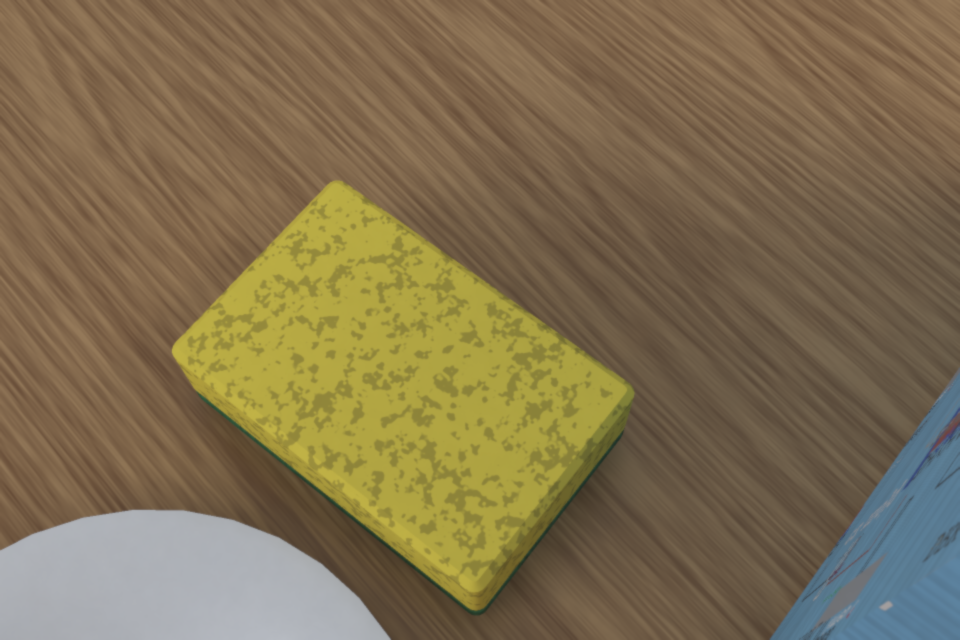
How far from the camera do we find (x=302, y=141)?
0.360 meters

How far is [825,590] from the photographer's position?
253 mm

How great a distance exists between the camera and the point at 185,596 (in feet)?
0.966

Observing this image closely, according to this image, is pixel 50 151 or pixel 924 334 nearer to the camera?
pixel 924 334

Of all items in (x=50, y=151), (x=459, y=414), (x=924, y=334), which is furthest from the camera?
(x=50, y=151)

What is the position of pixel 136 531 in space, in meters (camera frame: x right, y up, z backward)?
(-0.084, -0.052, -0.296)

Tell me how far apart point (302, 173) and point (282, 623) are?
0.436ft

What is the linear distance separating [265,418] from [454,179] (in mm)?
101

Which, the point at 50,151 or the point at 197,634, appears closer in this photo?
the point at 197,634

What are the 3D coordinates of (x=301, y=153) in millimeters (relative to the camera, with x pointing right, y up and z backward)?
(-53, 49, -358)

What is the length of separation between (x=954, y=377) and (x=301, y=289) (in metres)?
0.173

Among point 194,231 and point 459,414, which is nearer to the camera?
point 459,414

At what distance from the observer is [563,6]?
37.9 centimetres

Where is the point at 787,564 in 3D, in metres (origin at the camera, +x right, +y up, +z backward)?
(0.078, -0.062, -0.307)

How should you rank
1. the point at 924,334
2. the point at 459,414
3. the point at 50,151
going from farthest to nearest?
the point at 50,151 > the point at 924,334 > the point at 459,414

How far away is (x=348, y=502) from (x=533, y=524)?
0.046 metres

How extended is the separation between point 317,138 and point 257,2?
5.5 cm

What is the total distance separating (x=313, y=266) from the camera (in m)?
0.307

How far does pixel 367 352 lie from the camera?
0.297 meters

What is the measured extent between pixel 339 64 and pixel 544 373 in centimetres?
13.3

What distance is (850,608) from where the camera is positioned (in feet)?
0.642

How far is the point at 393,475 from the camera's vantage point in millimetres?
284

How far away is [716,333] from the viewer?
333 mm
